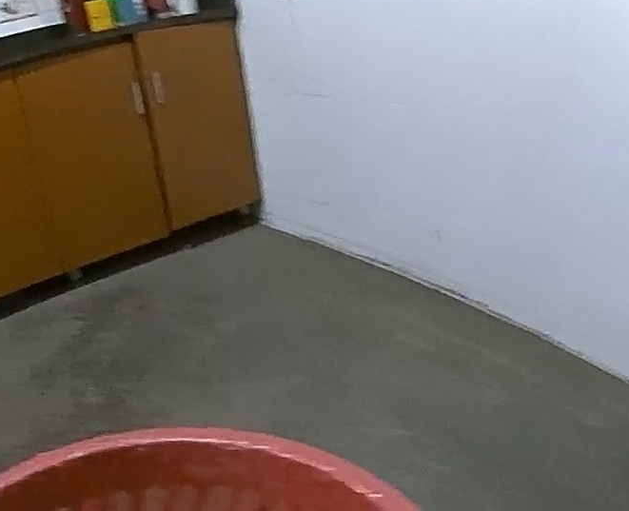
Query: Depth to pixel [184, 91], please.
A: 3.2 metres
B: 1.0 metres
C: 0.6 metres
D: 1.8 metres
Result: D
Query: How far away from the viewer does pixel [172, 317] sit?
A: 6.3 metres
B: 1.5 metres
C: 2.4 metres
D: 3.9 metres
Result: B
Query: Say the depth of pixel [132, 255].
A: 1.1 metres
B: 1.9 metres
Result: B
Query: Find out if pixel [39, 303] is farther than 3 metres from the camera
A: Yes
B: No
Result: B
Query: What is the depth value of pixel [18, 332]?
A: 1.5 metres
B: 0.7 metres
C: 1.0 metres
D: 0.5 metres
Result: A
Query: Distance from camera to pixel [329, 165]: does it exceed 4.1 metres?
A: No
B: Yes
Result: A
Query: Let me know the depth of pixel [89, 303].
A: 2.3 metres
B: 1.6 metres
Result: B
